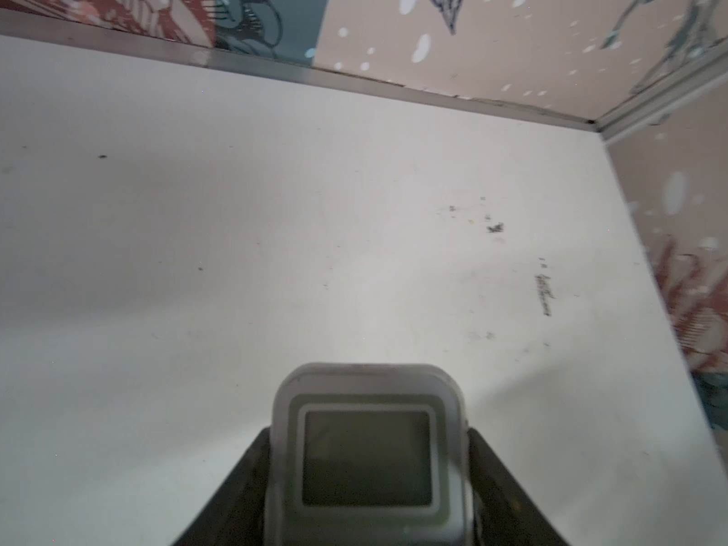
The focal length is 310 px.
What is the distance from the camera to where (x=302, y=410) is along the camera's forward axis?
6.9cm

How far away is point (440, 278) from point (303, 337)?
140 mm

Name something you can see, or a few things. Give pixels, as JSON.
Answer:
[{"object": "held remote", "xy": [364, 453]}]

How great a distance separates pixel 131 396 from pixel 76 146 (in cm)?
14.4

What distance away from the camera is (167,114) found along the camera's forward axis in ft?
0.70

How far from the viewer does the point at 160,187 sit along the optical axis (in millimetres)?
202

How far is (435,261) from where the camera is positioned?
29.2 cm

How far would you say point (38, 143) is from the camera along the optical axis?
0.18 metres

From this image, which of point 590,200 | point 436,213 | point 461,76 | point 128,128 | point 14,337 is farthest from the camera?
point 590,200

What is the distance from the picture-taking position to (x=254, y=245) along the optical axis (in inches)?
8.66

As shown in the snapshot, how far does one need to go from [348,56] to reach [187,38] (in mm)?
144

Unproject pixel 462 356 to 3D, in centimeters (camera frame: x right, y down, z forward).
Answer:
(9.0, 7.0, 28.0)

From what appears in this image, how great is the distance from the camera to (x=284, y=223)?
0.767 ft

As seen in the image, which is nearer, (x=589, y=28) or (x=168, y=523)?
(x=168, y=523)

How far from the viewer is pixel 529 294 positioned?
1.119ft

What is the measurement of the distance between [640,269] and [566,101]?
27.3cm

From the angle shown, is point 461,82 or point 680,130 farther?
point 680,130

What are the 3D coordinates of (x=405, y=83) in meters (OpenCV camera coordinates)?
(0.048, -0.207, 0.353)
